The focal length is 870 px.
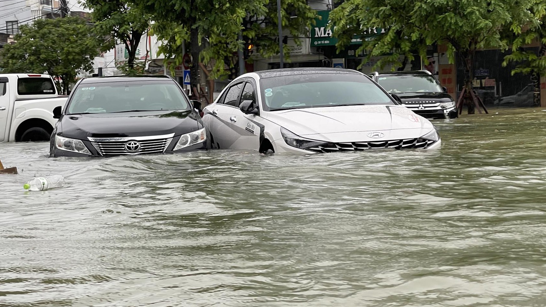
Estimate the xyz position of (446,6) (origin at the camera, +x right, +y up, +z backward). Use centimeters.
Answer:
(521, 441, -2628)

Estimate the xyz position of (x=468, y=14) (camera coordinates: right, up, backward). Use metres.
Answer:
(5.76, 4.08, -25.69)

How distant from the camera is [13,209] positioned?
21.2ft

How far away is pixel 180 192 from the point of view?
7.14 meters

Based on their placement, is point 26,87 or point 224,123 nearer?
point 224,123

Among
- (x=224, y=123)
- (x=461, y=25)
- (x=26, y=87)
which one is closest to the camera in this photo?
(x=224, y=123)

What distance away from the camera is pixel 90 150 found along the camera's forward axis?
1016cm

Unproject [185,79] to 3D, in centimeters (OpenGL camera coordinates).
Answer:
(-264, 224, -2646)

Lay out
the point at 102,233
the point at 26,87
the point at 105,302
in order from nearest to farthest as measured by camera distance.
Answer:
1. the point at 105,302
2. the point at 102,233
3. the point at 26,87

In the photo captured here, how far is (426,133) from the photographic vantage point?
9.54 m

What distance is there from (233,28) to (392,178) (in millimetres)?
14724

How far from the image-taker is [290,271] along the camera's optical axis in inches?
155

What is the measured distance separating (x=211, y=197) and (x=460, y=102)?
68.6 ft

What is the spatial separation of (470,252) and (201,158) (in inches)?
236

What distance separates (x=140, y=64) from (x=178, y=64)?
277cm

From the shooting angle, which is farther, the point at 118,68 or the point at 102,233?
the point at 118,68

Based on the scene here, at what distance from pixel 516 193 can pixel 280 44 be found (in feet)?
83.7

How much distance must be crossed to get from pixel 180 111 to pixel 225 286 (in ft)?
25.6

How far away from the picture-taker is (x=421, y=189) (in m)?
6.73

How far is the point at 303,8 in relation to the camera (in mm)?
35966

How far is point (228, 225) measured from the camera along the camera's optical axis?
5371 mm

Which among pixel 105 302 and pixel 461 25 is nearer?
pixel 105 302

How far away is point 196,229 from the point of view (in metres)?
5.24
